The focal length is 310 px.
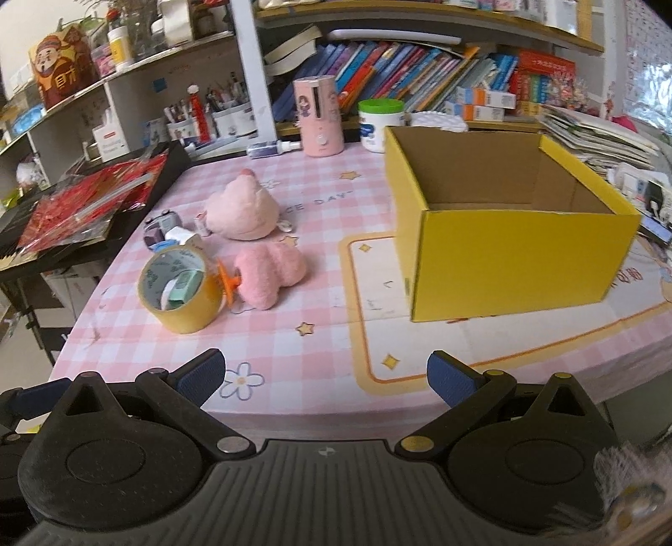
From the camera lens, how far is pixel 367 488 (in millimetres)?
44

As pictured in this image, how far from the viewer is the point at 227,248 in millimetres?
404

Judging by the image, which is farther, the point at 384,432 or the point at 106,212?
the point at 106,212

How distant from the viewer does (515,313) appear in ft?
0.88

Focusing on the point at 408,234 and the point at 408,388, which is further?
the point at 408,234

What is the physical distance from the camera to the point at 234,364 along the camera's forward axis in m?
0.27

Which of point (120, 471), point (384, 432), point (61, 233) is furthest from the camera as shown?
point (61, 233)

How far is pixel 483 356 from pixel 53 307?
2357mm

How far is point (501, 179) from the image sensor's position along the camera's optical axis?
0.39m

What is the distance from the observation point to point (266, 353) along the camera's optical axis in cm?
27.6

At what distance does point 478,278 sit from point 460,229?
56 mm

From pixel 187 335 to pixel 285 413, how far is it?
0.457 ft

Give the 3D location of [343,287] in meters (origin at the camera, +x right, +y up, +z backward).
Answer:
(0.021, -0.009, -0.326)

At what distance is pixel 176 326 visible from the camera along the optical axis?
11.47 inches

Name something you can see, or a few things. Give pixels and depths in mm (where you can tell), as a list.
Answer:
- bigger pink plush (241,212): 360 mm
- open yellow cardboard box (516,256): 219 mm
- pink dispenser (318,118): 548 mm
- yellow tape roll (182,288): 326 mm
- white jar (380,126)
- small pink plush (270,269): 302 mm

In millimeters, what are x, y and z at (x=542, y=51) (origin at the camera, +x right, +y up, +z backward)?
(726, 754, -636)

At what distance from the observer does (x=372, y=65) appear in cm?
61.0

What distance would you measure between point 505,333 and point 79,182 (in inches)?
35.64
